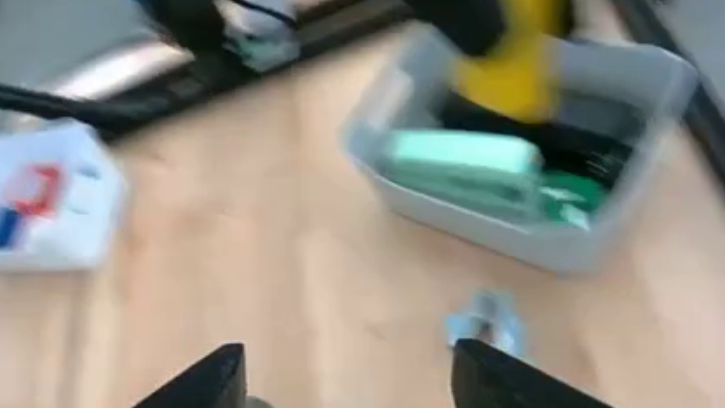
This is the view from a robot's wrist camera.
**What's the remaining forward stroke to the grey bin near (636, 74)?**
0.286 m.

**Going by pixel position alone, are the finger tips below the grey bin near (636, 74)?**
Yes.

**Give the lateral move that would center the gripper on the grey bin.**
0.210 m to the right.

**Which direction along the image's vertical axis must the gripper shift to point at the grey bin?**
Up.

